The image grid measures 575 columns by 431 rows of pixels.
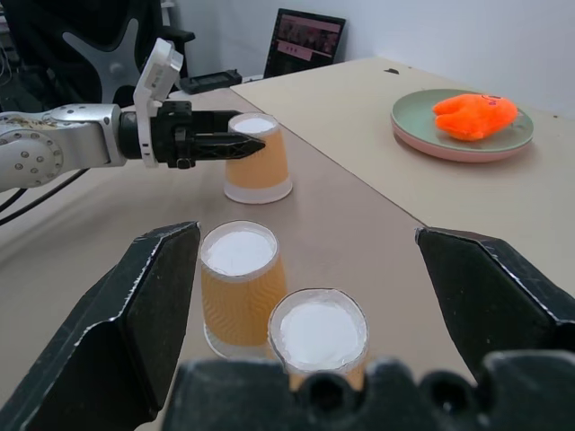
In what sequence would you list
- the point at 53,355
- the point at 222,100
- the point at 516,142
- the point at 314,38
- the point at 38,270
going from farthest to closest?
1. the point at 314,38
2. the point at 222,100
3. the point at 516,142
4. the point at 38,270
5. the point at 53,355

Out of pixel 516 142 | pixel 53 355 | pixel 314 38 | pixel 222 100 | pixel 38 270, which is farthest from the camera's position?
pixel 314 38

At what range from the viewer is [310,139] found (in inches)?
21.30

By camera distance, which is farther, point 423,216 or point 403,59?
point 403,59

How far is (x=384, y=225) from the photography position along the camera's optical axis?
379 mm

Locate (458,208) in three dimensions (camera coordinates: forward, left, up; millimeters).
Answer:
(397, -197, 6)

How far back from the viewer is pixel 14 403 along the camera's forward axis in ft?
0.16

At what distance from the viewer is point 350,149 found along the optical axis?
514 millimetres

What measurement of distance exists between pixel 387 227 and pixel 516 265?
31.4cm

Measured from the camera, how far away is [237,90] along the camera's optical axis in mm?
722

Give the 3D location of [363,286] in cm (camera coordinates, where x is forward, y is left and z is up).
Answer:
(31.1, -7.0, -6.3)

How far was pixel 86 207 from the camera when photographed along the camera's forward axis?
15.71 inches

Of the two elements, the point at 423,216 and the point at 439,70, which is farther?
the point at 439,70

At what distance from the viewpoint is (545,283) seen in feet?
0.21

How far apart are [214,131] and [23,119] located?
171mm

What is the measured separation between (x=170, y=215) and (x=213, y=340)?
0.17 metres

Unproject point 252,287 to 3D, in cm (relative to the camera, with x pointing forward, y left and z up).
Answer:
(22.0, 1.9, -4.5)

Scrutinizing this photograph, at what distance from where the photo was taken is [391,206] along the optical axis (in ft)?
1.33

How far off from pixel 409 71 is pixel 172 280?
834 millimetres

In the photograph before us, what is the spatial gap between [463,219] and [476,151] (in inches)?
4.21

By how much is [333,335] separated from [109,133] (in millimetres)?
278

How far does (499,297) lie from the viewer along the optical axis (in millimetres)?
69

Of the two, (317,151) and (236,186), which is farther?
(317,151)
